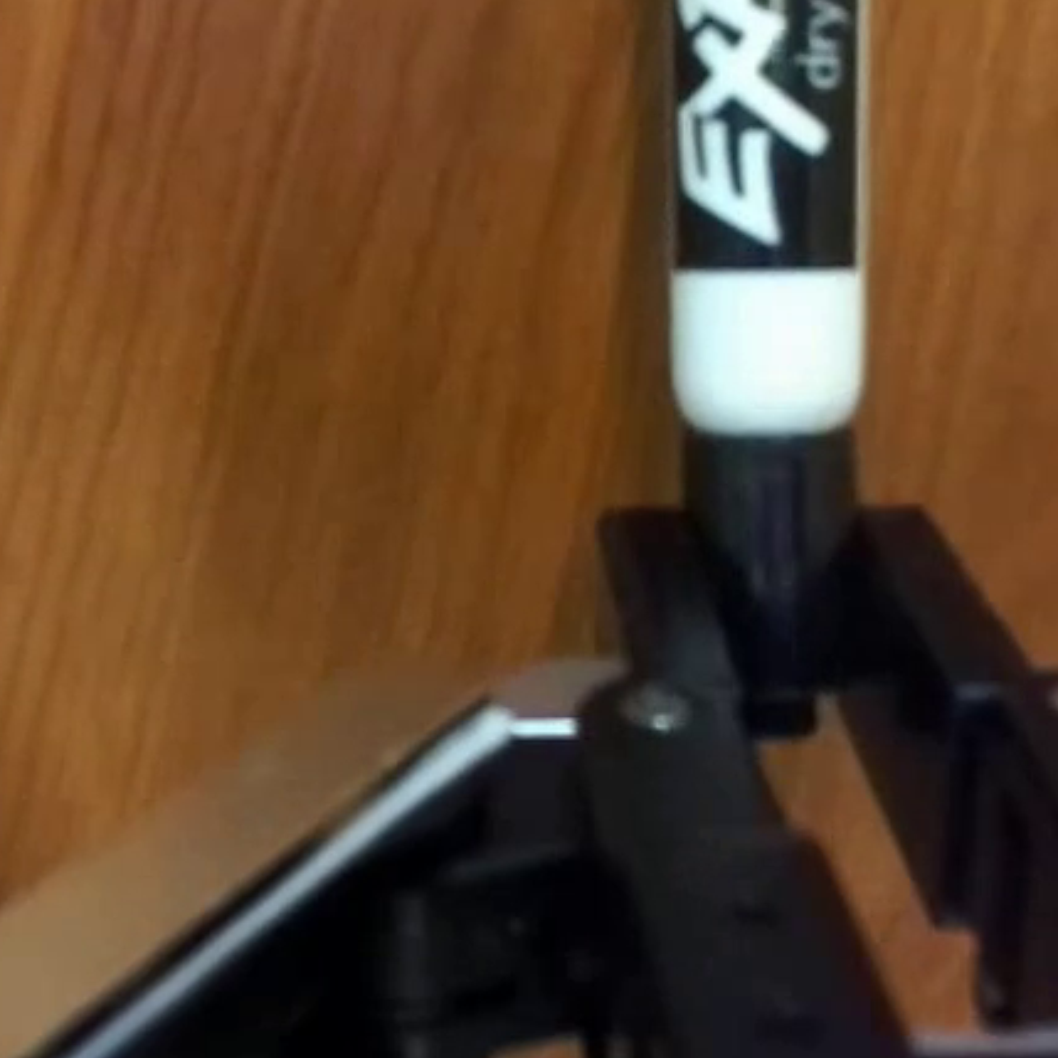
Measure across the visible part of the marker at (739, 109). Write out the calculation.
Physical size ≈ 1.7 cm
Opposite edges: (669, 109), (861, 109)
Apparent size = 861 − 669 = 192 px
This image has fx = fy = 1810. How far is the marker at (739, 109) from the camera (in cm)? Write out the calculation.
Depth = focal length × physical size / apparent size = 1810 × 1.7 / 192 = 16.0 cm
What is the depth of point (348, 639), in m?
0.195
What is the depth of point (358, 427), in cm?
18.8
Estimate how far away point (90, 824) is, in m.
0.194
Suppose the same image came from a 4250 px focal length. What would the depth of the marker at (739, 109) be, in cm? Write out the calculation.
Depth = focal length × physical size / apparent size = 4250 × 1.7 / 192 = 37.6 cm
